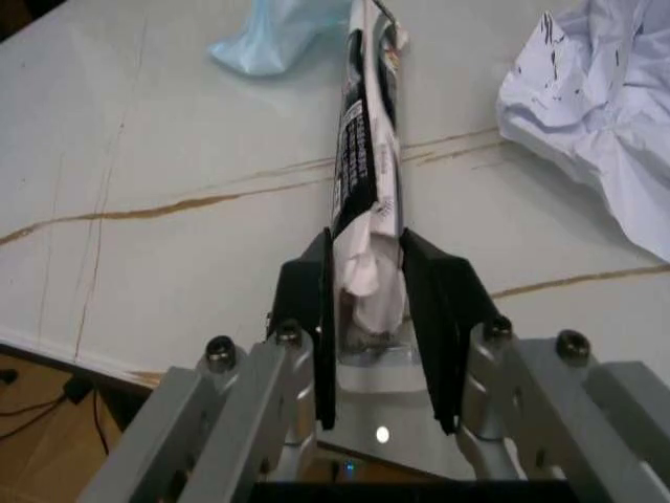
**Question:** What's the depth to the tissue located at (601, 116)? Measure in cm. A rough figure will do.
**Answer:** 17 centimetres

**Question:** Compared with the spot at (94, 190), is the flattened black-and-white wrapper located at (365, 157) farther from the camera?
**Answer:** no

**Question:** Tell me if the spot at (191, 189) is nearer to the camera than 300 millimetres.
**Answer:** yes

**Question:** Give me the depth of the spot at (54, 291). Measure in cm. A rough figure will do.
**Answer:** 14 centimetres

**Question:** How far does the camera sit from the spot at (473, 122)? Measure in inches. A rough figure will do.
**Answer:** 7 inches

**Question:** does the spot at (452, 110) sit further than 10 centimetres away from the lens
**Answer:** yes

